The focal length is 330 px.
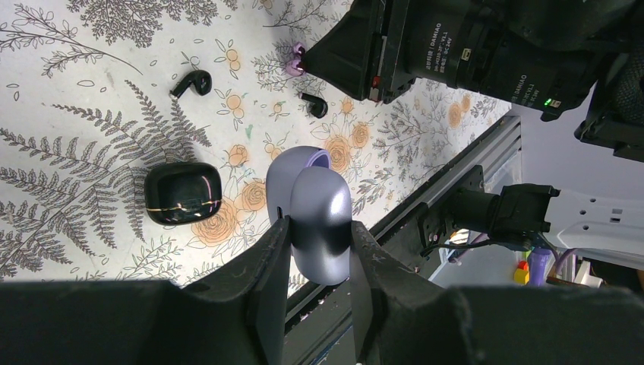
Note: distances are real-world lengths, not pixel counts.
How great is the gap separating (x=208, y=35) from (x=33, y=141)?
134 millimetres

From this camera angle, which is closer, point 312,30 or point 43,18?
point 43,18

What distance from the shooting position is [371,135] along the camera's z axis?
0.388 meters

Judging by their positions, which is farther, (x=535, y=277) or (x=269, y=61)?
(x=535, y=277)

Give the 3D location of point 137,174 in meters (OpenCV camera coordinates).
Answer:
(-0.131, -0.008, 0.228)

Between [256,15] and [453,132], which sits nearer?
[256,15]

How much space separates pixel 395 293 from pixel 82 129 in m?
0.221

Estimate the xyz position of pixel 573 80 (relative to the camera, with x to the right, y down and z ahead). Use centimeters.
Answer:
(14.3, -6.0, 18.5)

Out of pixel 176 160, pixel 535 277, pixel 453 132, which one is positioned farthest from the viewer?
pixel 535 277

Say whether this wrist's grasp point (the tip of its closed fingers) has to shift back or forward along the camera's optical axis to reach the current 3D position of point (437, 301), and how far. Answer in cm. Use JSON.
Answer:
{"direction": "back", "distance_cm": 11.1}

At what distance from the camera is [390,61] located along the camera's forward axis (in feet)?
0.742

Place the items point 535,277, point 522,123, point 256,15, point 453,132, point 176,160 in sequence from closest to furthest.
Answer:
point 176,160
point 256,15
point 453,132
point 522,123
point 535,277

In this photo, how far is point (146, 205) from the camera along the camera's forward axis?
0.221 meters

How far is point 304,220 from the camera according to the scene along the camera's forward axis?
13.6cm

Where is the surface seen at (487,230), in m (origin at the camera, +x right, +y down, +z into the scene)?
(0.241, 0.065, 0.476)

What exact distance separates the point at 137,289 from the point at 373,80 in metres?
0.241

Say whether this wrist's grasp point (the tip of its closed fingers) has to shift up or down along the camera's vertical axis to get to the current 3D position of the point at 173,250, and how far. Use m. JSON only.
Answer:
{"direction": "down", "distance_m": 0.031}

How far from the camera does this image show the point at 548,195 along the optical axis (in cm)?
41.1

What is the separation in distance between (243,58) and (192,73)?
4.9 centimetres

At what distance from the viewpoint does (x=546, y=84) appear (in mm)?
192

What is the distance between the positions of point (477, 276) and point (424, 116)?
1.230ft

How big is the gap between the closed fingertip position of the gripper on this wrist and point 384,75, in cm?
13.7

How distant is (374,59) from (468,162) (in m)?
0.390

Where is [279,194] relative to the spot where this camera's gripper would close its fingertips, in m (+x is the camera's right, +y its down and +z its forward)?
(-0.019, -0.015, 0.008)

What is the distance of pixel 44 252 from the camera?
0.199m

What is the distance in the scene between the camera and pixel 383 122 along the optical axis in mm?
399

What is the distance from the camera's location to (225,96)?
0.263m
